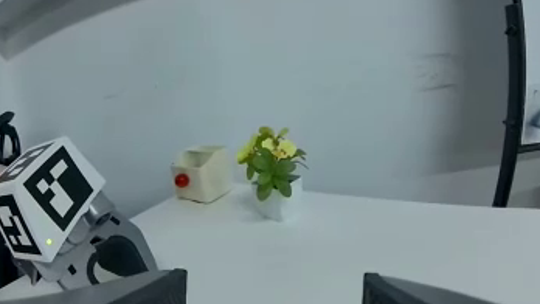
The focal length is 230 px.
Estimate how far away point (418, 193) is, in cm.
76.6
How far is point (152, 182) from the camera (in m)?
0.751
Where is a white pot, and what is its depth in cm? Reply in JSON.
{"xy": [280, 207], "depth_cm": 38.1}
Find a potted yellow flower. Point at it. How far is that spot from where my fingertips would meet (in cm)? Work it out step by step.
Where the fingertips would meet: at (263, 270), depth ≈ 10.7 cm
Potted yellow flower: at (269, 157), depth ≈ 36.1 cm
Ahead = object depth - fingertip depth = 36.1 - 10.7 = 25.4 cm
Right of the fingertips ≈ -0.6 cm
Down from the fingertips ≈ -5.8 cm
Total distance = sqrt(ahead^2 + right^2 + down^2) = sqrt(25.4^2 + (-0.6)^2 + (-5.8)^2) = 26.1 cm
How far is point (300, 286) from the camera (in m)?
0.256
